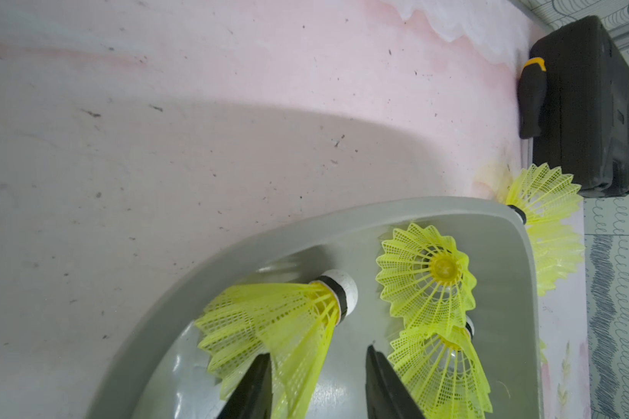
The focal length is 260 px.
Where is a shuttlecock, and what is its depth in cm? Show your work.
Location: (425, 278)
Edges: (423, 324), (428, 226)
Size in pixels = √((428 − 423)² + (324 − 226)²) = 98 px
Physical size ≈ 6.1 cm
Distance from the camera = focal length × physical size / size in pixels = 260 × 6.1 / 98 = 16.2 cm
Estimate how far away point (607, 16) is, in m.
0.420
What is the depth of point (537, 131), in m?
0.308
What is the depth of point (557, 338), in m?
0.393
